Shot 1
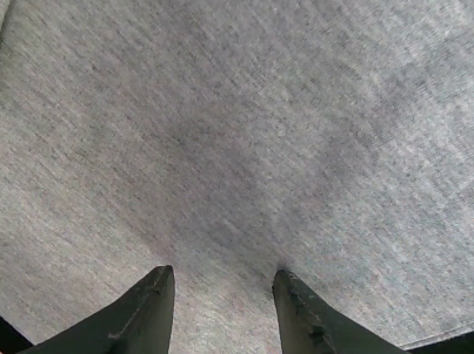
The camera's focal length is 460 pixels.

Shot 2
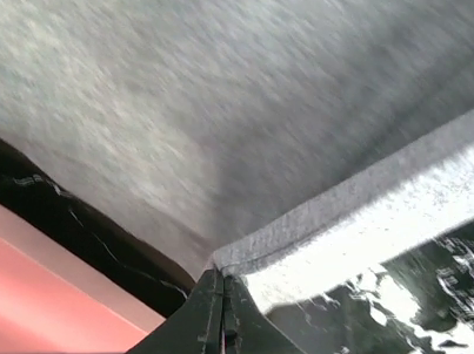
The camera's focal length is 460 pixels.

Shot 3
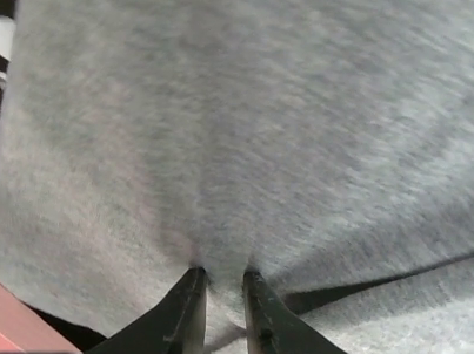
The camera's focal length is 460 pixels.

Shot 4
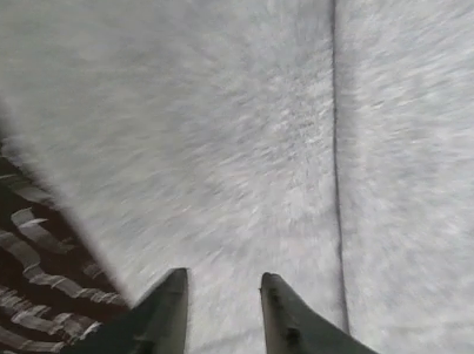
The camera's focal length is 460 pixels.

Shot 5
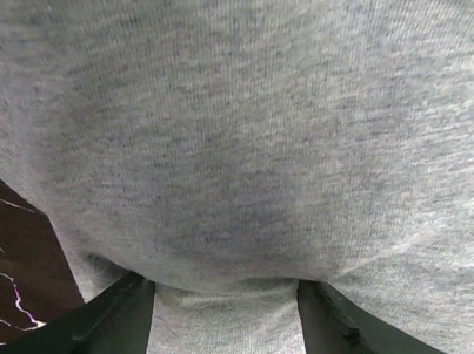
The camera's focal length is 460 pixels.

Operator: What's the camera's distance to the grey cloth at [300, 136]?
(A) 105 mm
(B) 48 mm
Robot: A
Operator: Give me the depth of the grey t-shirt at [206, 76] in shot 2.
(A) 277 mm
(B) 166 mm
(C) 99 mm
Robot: B
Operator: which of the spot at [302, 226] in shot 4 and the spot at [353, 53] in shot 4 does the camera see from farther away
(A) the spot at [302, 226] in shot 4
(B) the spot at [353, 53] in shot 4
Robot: A
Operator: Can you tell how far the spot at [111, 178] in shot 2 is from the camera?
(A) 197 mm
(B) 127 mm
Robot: A
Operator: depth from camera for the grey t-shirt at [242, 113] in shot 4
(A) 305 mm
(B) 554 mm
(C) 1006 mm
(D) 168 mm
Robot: D
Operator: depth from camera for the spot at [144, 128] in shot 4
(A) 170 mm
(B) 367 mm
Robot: A
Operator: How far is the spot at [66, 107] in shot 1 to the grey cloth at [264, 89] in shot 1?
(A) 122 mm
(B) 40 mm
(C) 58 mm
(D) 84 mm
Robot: C
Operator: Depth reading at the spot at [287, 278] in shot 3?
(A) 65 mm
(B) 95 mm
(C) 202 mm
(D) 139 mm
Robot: D
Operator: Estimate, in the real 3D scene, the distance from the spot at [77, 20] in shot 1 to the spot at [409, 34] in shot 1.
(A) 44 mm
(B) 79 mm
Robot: B
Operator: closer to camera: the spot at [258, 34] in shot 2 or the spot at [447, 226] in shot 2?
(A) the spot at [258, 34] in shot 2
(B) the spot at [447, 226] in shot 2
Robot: A
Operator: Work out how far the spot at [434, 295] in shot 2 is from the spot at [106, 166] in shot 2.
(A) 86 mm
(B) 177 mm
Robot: B
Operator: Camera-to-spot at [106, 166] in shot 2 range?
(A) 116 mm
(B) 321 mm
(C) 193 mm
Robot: C
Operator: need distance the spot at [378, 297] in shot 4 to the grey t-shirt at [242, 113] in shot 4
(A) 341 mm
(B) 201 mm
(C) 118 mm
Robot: C
